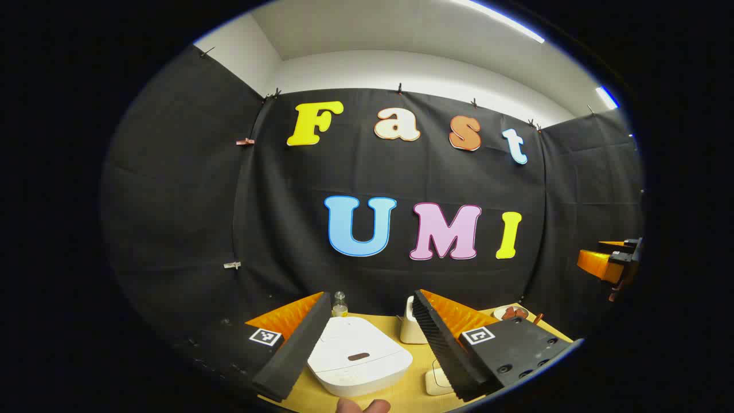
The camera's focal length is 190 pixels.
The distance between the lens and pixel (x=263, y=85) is 33.2 inches.
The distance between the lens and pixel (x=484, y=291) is 28.1 inches.
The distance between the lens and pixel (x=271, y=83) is 35.2 inches.
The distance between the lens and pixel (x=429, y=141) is 33.2 inches.
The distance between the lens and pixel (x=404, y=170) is 33.3 inches.
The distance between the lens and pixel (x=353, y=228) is 32.7 inches.
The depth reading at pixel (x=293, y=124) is 33.8 inches.
